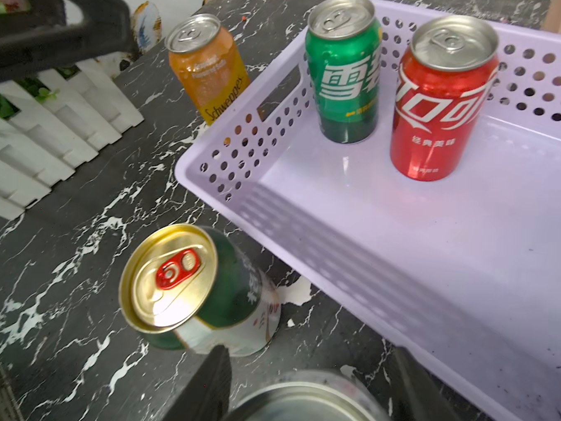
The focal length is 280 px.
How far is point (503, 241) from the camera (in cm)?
23.1
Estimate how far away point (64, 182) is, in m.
0.364
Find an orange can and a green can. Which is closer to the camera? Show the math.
Orange can: at (205, 61), depth: about 24.8 cm
Green can: at (343, 35), depth: about 21.0 cm
Compare the depths: 21.0 < 24.8
Closer: green can
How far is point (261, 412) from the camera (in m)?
0.082
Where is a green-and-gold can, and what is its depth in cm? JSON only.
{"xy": [197, 299], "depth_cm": 13.6}
